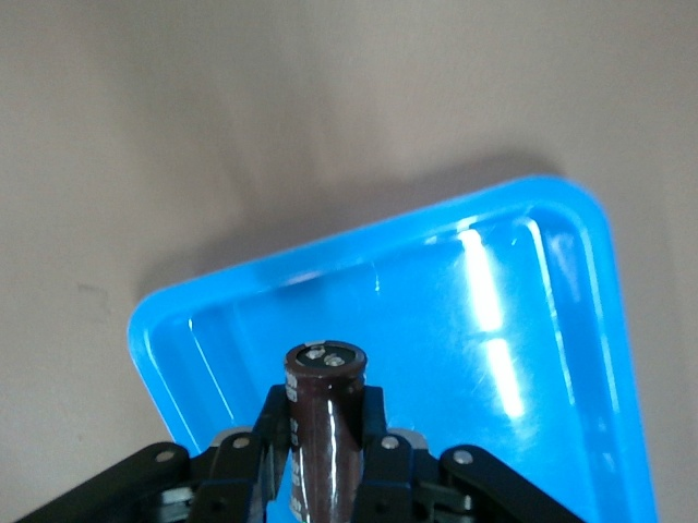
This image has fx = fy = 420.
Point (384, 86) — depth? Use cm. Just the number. 21.7
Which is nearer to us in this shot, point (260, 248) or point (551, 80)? point (551, 80)
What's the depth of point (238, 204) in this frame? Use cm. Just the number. 24.1
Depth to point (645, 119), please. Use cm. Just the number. 21.1
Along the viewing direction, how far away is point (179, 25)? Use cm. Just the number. 21.6
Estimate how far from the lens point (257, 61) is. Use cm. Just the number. 21.8
